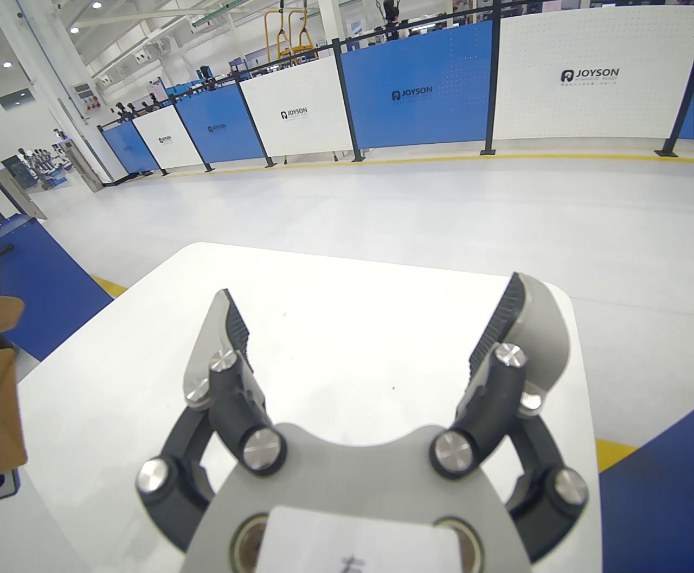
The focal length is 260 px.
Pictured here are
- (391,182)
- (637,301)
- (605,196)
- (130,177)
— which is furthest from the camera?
(130,177)

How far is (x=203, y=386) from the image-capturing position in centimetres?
7.8

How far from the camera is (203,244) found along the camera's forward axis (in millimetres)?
808

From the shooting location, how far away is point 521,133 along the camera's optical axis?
238.4 cm

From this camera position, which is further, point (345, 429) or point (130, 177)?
point (130, 177)

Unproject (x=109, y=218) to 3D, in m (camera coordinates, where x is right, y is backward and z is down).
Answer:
(-3.832, -3.823, -0.851)

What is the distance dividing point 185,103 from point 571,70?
4.937m

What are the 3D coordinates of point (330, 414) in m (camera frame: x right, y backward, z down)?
(-0.030, -0.344, 0.189)

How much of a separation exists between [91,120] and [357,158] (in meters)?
5.699

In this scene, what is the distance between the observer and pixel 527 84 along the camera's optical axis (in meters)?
2.114

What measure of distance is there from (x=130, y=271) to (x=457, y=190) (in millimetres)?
3106

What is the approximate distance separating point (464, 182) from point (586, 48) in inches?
49.93

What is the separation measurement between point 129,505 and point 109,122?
7104 mm

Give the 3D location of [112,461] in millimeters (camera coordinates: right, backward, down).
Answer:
(-349, -335, 273)

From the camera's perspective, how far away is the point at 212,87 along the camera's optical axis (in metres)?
3.633

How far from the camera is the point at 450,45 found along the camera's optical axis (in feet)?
7.126

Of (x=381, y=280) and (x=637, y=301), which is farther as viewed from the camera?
(x=637, y=301)

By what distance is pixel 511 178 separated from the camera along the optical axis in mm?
2209

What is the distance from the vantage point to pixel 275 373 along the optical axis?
40.8cm

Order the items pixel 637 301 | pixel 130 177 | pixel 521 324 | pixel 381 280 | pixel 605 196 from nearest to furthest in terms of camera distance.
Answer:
pixel 521 324 < pixel 381 280 < pixel 637 301 < pixel 605 196 < pixel 130 177

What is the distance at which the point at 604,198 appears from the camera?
173.9 cm

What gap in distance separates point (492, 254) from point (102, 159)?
7336 millimetres
